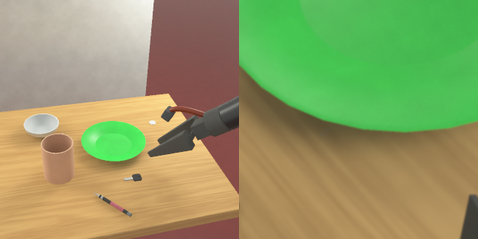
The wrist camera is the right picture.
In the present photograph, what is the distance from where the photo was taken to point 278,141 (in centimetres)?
17.3

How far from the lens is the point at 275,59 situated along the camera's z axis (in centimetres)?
17.3

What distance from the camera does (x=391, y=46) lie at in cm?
18.5

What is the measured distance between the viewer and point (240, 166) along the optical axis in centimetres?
16.9

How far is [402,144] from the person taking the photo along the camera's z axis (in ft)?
0.551

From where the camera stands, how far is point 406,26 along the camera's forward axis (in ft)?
0.620
